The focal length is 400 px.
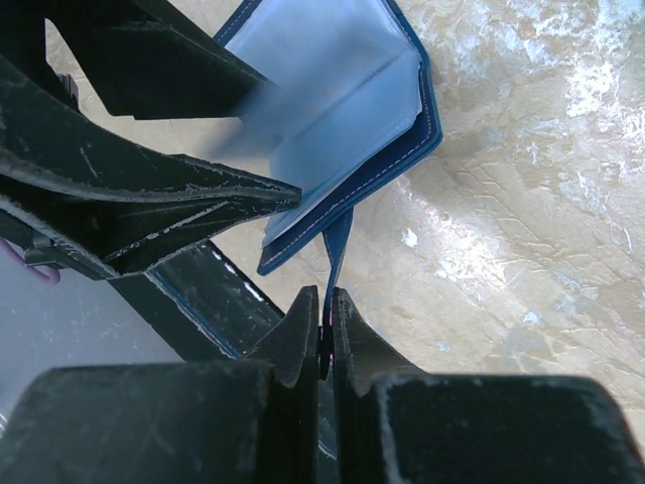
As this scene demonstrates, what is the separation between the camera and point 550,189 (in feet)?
0.604

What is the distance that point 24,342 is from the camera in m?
0.444

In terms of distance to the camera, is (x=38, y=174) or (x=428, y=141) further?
(x=428, y=141)

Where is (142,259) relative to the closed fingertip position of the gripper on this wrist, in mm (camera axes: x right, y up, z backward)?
(-71, 13, -3)

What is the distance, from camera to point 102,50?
0.136 metres

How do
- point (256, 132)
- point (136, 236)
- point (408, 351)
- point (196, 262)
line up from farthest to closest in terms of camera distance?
point (196, 262) → point (408, 351) → point (256, 132) → point (136, 236)

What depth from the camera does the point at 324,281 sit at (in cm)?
25.6

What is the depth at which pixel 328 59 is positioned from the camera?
7.54 inches

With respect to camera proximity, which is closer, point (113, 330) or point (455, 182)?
point (455, 182)

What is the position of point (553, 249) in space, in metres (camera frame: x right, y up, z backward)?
(0.110, -0.001, -0.193)

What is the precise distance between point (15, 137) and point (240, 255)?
0.671 feet

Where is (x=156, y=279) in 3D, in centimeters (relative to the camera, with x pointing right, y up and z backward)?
(-13.7, -2.5, -31.2)

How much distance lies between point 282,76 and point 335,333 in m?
0.155

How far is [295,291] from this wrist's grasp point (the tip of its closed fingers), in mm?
122

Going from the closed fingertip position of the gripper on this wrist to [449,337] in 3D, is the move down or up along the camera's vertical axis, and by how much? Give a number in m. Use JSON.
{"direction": "down", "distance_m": 0.035}

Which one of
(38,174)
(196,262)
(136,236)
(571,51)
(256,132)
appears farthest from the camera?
(196,262)

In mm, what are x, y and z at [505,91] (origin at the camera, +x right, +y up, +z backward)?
(79, 71, -177)

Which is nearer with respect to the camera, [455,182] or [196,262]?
[455,182]

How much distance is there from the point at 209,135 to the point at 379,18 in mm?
127

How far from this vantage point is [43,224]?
0.322ft

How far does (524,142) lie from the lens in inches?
7.14

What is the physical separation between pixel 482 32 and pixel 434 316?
0.484 ft

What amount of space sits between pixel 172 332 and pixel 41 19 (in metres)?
0.253

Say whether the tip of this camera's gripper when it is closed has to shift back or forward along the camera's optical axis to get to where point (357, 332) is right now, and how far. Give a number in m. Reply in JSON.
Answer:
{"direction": "back", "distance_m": 0.052}

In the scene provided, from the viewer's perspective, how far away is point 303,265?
25.8cm

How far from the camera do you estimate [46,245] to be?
0.365ft

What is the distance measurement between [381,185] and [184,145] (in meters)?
0.173
